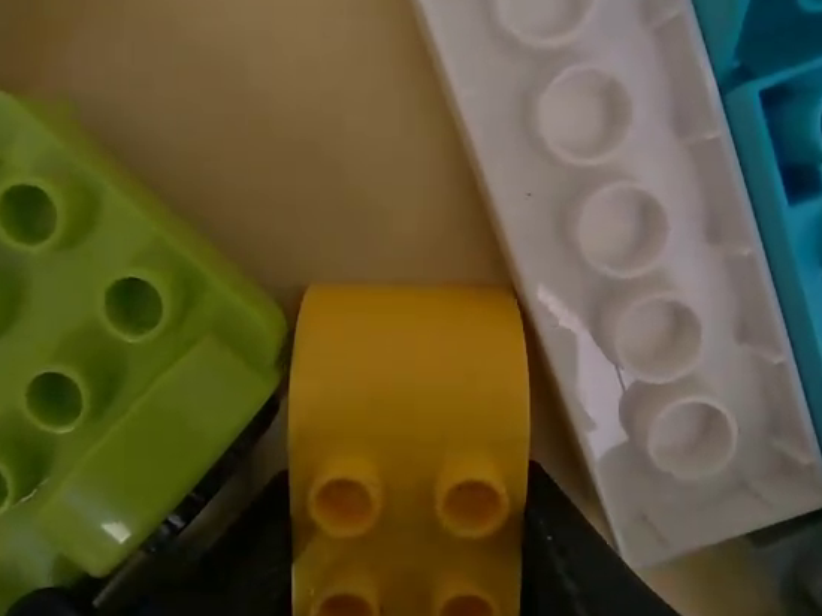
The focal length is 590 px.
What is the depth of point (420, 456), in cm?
7.4
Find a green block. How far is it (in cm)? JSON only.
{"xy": [94, 355], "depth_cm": 7.3}
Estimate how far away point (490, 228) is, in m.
0.090
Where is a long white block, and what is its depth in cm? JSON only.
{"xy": [616, 229], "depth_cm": 7.7}
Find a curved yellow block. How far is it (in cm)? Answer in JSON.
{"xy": [408, 402], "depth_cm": 7.5}
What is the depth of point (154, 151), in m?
0.089
